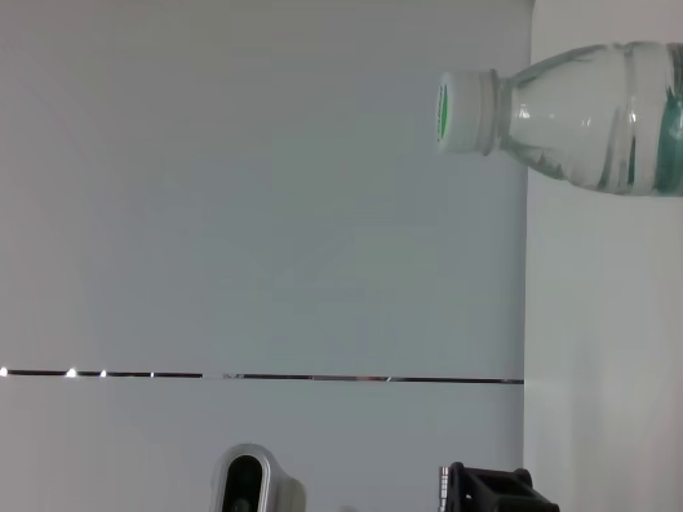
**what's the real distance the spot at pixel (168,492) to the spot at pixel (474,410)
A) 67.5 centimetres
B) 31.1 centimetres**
B

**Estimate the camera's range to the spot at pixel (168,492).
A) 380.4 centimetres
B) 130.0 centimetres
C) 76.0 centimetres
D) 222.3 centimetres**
C

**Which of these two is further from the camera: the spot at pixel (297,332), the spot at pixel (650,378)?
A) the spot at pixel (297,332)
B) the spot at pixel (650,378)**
A

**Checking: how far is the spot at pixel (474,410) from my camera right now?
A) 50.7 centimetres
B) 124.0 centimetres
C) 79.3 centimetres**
C

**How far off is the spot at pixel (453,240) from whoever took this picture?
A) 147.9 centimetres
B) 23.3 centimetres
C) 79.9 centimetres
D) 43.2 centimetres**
C

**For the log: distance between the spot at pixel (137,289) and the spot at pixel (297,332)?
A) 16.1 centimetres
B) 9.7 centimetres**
A

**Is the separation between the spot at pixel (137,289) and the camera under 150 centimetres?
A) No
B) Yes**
B

